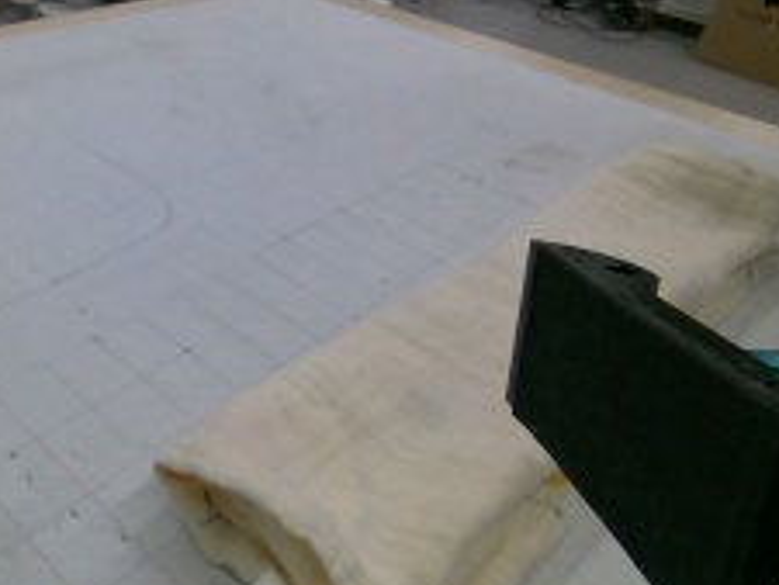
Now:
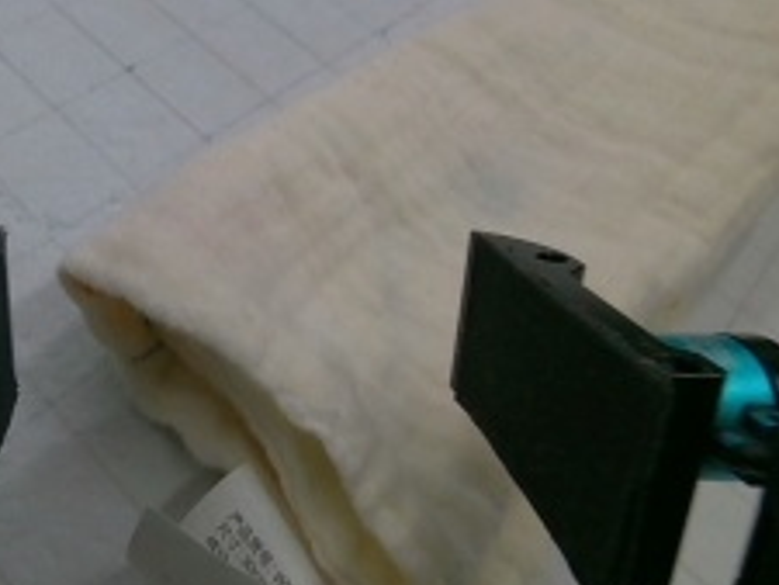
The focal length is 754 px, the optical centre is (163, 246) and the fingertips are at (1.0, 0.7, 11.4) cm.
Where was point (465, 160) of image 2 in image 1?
[408, 393]
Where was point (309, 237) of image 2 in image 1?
[306, 443]
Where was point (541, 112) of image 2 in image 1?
[458, 360]
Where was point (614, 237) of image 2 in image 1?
[507, 435]
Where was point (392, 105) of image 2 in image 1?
[357, 362]
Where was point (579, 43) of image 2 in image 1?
[482, 315]
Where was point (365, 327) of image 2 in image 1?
[346, 499]
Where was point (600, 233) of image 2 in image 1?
[499, 434]
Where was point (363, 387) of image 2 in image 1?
[344, 531]
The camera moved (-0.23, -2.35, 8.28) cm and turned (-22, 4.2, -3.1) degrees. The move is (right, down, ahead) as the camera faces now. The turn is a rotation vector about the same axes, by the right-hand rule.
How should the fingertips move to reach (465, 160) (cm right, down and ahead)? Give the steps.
Same point in image 1: (408, 393)
Lens distortion: small
With the camera's turn undone = (408, 393) rotated by (22, -4.2, 3.1) degrees = (347, 111)
Disparity in x = 347 - 465 = -118 px
Pixels from centre = 347 - 163 = 184 px
Depth = (focal length * move right - pixels from centre * move ahead) / disparity = (754 * (-0.23) - 184 * 8.28) / (-118) = (-173.42 - 1523.52) / (-118) = -1696.94 / (-118) = 14.4 cm
Right of the camera = (x - centre x) * depth / focal length = (465 - 163) * 14.4 / 754 = 5.8 cm
Down from the camera = (y - centre y) * depth / focal length = (160 - 246) * 14.4 / 754 = -1.6 cm
From the fingertips = (right, down, depth) - fingertips = (5.8, -1.6, 14.4) - (1.0, 0.7, 11.4) = (4.8, -2.3, 3.0) cm
Between the fingers? no
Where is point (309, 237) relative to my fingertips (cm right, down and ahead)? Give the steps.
Same point in image 1: (306, 443)
Lens distortion: small
With the camera's turn undone = (306, 443) rotated by (22, -4.2, 3.1) degrees = (243, 154)
Disparity in y = 154 - 237 = -83 px
Pixels from centre = 154 - 246 = -92 px
Depth = (focal length * move down - pixels from centre * move ahead) / disparity = (754 * (-2.35) - (-92) * 8.28) / (-83) = (-1771.9 - (-761.76)) / (-83) = -1010.14 / (-83) = 12.2 cm
Right of the camera = (x - centre x) * depth / focal length = (309 - 163) * 12.2 / 754 = 2.4 cm
Down from the camera = (y - centre y) * depth / focal length = (237 - 246) * 12.2 / 754 = -0.1 cm
From the fingertips = (right, down, depth) - fingertips = (2.4, -0.1, 12.2) - (1.0, 0.7, 11.4) = (1.4, -0.8, 0.8) cm
Between the fingers? maybe
